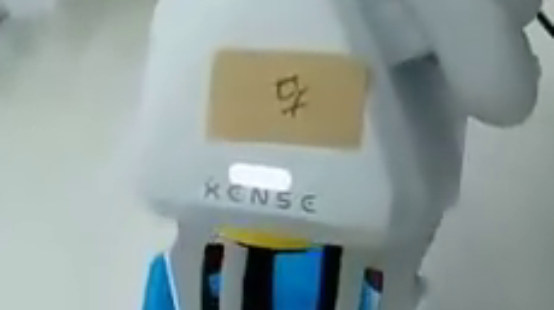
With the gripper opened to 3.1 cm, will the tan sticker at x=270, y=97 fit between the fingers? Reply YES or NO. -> YES
